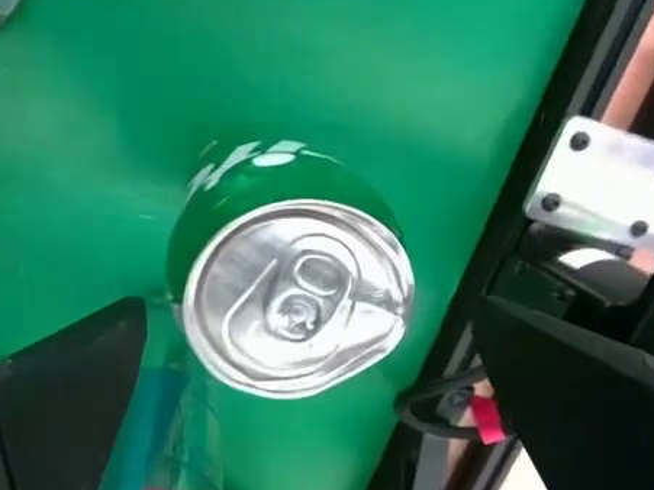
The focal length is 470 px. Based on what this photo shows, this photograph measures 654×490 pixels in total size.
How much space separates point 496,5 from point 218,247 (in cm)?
19.6

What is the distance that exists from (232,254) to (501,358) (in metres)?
0.062

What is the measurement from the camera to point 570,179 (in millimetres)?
247

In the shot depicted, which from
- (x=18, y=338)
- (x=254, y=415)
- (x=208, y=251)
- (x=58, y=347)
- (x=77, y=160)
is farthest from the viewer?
(x=254, y=415)

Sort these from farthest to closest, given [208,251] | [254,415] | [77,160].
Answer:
[254,415]
[77,160]
[208,251]

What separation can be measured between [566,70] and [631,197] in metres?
0.075

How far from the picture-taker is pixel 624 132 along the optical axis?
249 millimetres

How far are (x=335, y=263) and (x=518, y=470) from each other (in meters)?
0.294

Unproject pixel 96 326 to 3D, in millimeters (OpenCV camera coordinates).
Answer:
(-43, 15, 83)

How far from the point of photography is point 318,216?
11.1cm

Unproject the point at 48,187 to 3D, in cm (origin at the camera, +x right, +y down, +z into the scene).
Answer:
(-13.0, -2.7, 20.5)

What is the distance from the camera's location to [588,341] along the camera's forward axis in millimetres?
86

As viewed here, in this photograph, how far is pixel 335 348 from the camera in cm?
12.2

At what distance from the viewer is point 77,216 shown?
21.3 centimetres

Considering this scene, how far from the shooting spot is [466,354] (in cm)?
27.9

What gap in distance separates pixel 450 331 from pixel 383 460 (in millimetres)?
101

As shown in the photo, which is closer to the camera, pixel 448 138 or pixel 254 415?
pixel 448 138

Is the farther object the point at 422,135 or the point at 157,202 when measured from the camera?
the point at 422,135

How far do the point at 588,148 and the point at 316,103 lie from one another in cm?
13.5

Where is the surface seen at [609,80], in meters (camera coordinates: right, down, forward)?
(0.134, -0.079, 0.240)

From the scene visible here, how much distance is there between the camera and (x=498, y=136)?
25.3 centimetres

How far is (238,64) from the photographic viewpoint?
0.207 meters
